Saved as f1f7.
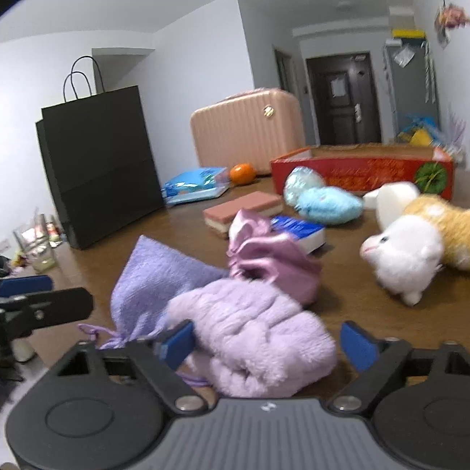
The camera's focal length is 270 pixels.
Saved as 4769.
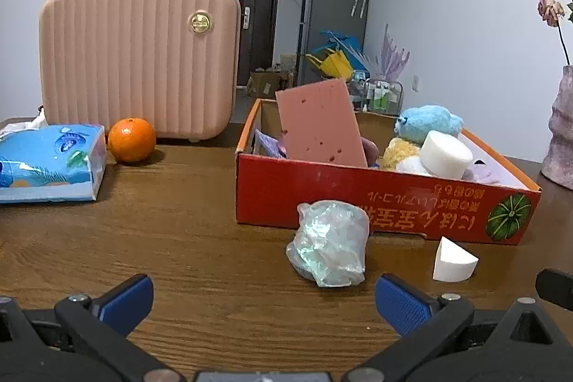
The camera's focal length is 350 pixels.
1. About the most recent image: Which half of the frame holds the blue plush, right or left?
right
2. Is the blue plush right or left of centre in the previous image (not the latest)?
right
